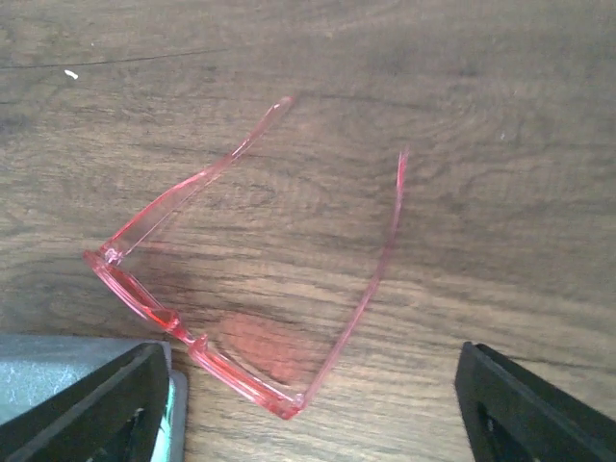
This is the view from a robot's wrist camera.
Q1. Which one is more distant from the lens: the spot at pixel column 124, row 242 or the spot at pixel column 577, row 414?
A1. spot at pixel column 124, row 242

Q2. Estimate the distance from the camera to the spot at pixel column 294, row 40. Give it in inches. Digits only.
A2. 9.9

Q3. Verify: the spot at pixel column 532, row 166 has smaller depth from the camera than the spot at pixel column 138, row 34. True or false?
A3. true

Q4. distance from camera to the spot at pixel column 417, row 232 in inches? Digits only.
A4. 8.1

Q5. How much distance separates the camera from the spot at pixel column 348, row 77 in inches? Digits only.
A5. 9.3

